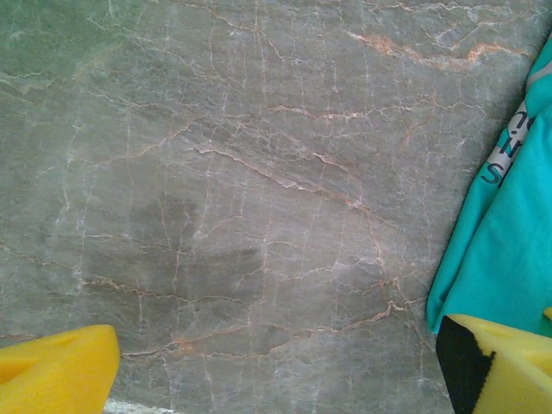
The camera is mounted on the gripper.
Q1. How far would my fingertips travel in a straight line to get to the teal shirt at (509,250) in cm?
A1. 18.8 centimeters.

